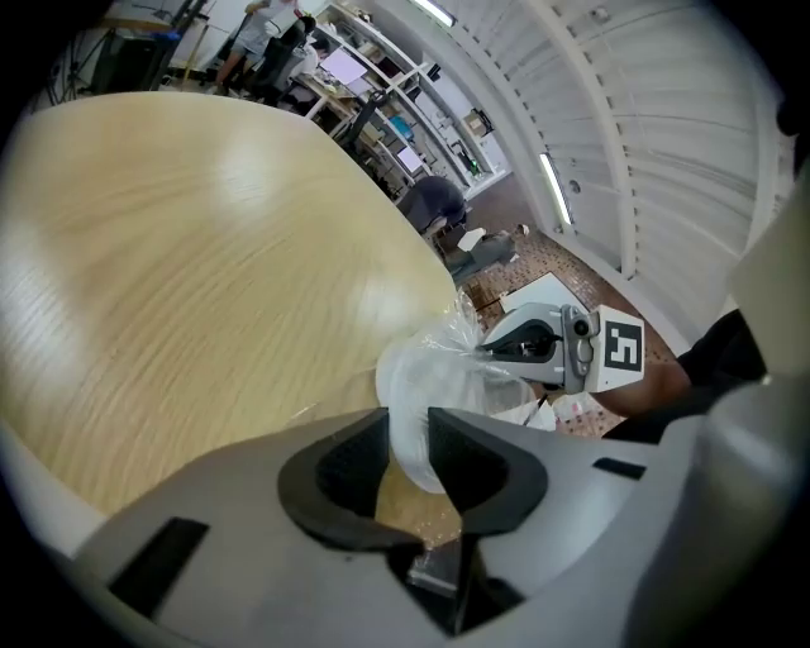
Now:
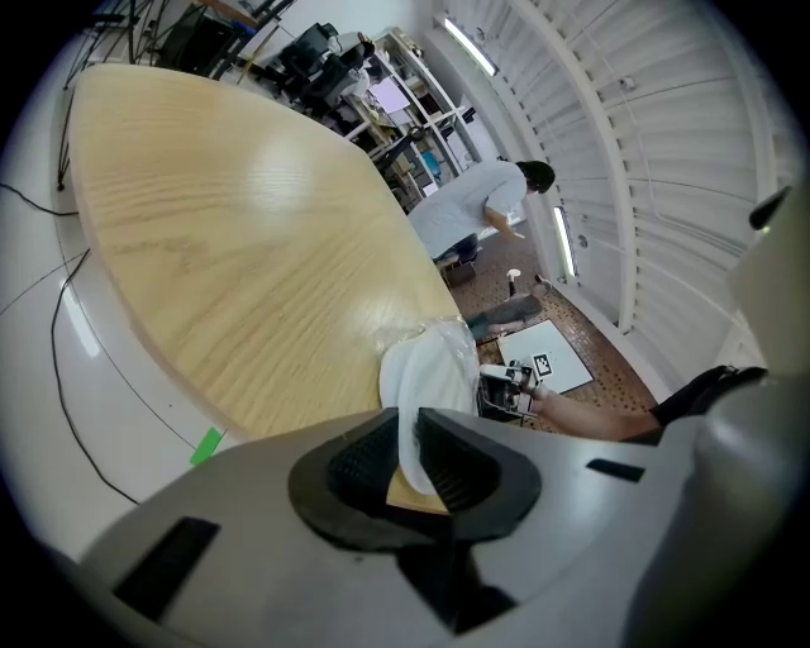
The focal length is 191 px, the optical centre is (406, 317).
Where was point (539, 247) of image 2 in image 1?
[530, 198]
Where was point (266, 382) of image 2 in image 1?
moved
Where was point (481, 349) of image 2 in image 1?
[485, 312]
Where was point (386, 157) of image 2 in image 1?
[351, 128]
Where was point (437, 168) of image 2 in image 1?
[409, 132]
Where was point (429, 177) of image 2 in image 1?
[402, 142]
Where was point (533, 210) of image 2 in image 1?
[518, 160]
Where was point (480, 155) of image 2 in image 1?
[452, 110]
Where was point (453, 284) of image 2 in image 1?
[448, 250]
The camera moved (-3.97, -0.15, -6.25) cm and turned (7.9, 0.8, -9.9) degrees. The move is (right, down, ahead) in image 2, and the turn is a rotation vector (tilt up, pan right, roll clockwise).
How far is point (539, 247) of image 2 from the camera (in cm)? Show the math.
Match in image 1: (530, 198)
Lens distortion: too large to triangulate
Depth by eye: about 344.8 cm
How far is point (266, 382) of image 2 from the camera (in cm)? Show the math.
Match in image 1: it moved, so can't triangulate
Depth by eye: about 7.2 cm
